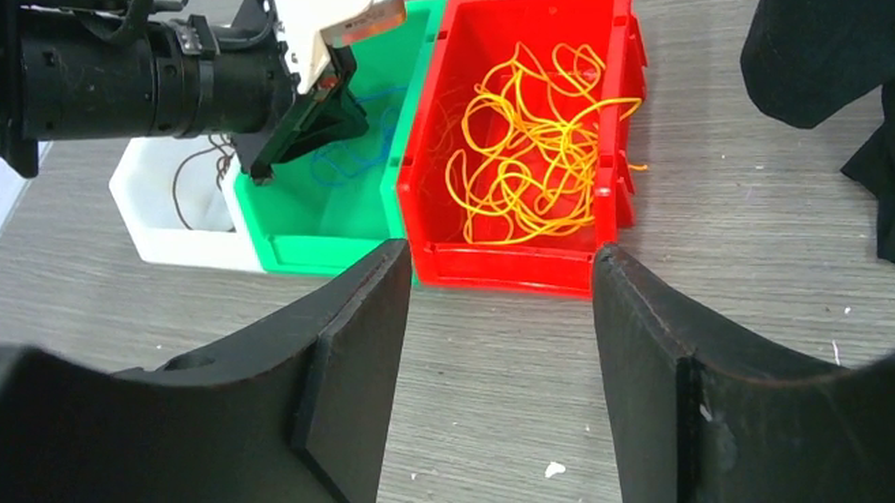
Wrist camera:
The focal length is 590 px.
Vertically in the image, from the red bin at (574,12) to the green bin at (322,216): up or down? down
Measured from the camera's view, what's the offset of the white plastic bin at (213,247) from the green bin at (322,216) in left/right, up/down and forward/back? left: 2.7in; down: 0.8in; back: 1.0in
Lateral avoidance of the red bin at (574,12): which direction should the gripper move? left
Is 3.9in forward too short, in the sense that the gripper's fingertips would stop short of the red bin at (574,12)? Write 1 for yes and 0 for no. 1
